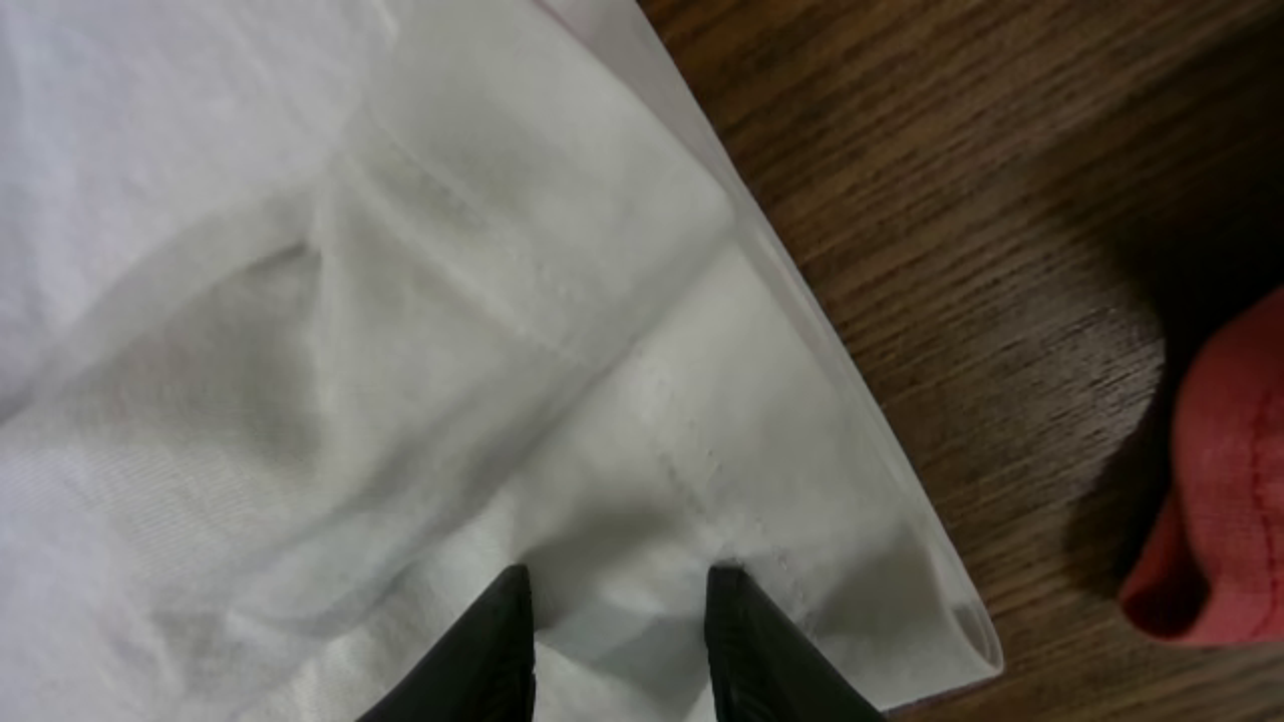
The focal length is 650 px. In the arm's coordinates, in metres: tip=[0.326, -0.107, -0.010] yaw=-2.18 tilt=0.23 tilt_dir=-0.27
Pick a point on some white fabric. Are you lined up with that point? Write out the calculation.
White fabric: at (474, 362)
Spot straight below the gripper: (635, 592)
Error right in the image ≈ -0.022 m
Error up in the image ≈ 0.035 m
Image right, in the arm's axes = (cos(yaw), sin(yaw)) = (cos(-2.18), sin(-2.18)) = (-0.572, -0.820)
Image up, in the arm's axes = (-sin(yaw), cos(yaw)) = (0.820, -0.572)
Move = error right × image right + error up × image up = -0.022 × (-0.572, -0.820) + 0.035 × (0.820, -0.572) = (0.041, -0.002) m
Target = tip + move = (0.326, -0.107) + (0.041, -0.002) = (0.367, -0.109) m
Distance to move = √(0.041² + (-0.002)²) = 0.041 m
Lined up (within 0.02 m)? 0.041 ≥ 0.02, so no
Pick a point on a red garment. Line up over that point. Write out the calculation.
Red garment: at (1200, 598)
Spot straight below the gripper: (635, 592)
Error right in the image ≈ 0.071 m
Error up in the image ≈ 0.008 m
Image right, in the arm's axes = (cos(yaw), sin(yaw)) = (cos(-2.18), sin(-2.18)) = (-0.572, -0.820)
Image up, in the arm's axes = (-sin(yaw), cos(yaw)) = (0.820, -0.572)
Move = error right × image right + error up × image up = 0.071 × (-0.572, -0.820) + 0.008 × (0.820, -0.572) = (-0.034, -0.063) m
Target = tip + move = (0.326, -0.107) + (-0.034, -0.063) = (0.292, -0.170) m
Distance to move = √((-0.034)² + (-0.063)²) = 0.072 m
Lined up already (within 0.02 m)? 0.072 ≥ 0.02, so no
